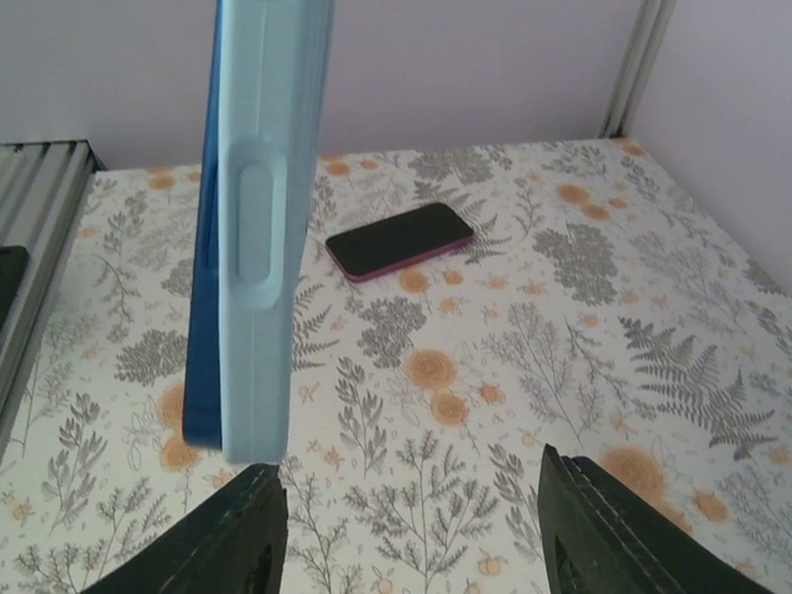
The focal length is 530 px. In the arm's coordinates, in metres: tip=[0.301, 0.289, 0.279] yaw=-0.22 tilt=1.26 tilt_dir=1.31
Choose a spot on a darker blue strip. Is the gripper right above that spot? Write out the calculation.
Darker blue strip: at (206, 248)
Where the gripper would land: below the image
Error right in the image ≈ -0.040 m
Error up in the image ≈ 0.025 m
Image right, in the arm's axes = (cos(yaw), sin(yaw)) = (cos(-0.22), sin(-0.22)) = (0.976, -0.218)
Image up, in the arm's axes = (-sin(yaw), cos(yaw)) = (0.218, 0.976)
Move = error right · image right + error up · image up = -0.040 · (0.976, -0.218) + 0.025 · (0.218, 0.976) = (-0.034, 0.033) m
Goal = tip + move = (0.301, 0.289) + (-0.034, 0.033) = (0.267, 0.322) m
Distance to move = √((-0.034)² + 0.033²) = 0.047 m
Lined up (within 0.02 m)? 0.047 ≥ 0.02, so no
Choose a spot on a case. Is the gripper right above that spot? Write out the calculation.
Case: at (258, 235)
Where the gripper would land: below the image
Error right in the image ≈ -0.030 m
Error up in the image ≈ 0.020 m
Image right, in the arm's axes = (cos(yaw), sin(yaw)) = (cos(-0.22), sin(-0.22)) = (0.976, -0.218)
Image up, in the arm's axes = (-sin(yaw), cos(yaw)) = (0.218, 0.976)
Move = error right · image right + error up · image up = -0.030 · (0.976, -0.218) + 0.020 · (0.218, 0.976) = (-0.025, 0.026) m
Goal = tip + move = (0.301, 0.289) + (-0.025, 0.026) = (0.276, 0.315) m
Distance to move = √((-0.025)² + 0.026²) = 0.036 m
Lined up (within 0.02 m)? 0.036 ≥ 0.02, so no
